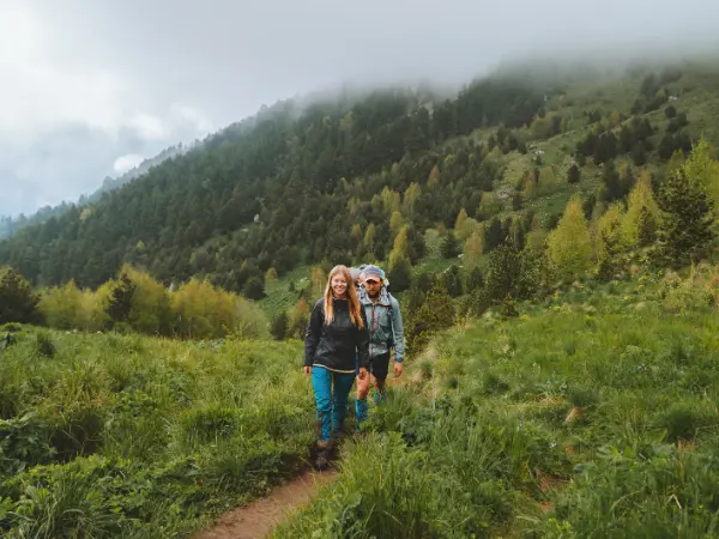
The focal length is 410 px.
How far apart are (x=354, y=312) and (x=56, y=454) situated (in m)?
3.88

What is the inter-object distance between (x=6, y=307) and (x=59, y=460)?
5217 centimetres

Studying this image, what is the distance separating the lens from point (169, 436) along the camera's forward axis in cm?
522

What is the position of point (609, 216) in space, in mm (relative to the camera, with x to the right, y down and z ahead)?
(33659, -7184, 55656)

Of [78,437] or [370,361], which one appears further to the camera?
[370,361]

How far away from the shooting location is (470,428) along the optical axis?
4082 millimetres

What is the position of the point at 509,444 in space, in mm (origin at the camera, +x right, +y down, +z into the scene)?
(1470, 1716, 4039)

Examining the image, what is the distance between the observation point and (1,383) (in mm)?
5699

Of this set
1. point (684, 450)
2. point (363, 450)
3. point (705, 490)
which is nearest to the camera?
point (705, 490)

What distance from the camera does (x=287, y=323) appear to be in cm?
7588

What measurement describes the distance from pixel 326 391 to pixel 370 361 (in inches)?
45.7

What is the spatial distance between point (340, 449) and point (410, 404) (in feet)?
3.48

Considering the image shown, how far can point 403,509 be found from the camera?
2879 mm

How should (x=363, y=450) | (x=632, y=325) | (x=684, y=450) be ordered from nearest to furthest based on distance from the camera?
(x=684, y=450), (x=363, y=450), (x=632, y=325)

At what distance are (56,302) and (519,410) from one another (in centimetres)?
6908

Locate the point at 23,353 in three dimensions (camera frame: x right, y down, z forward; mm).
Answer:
(-6099, 1533, 7496)

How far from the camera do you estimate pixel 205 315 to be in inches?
2557

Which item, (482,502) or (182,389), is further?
(182,389)

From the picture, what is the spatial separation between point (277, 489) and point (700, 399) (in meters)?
4.70

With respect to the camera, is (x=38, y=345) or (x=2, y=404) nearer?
(x=2, y=404)

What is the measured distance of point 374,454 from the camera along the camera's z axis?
11.8ft

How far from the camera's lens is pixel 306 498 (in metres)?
4.00

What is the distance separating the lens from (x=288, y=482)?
15.9ft
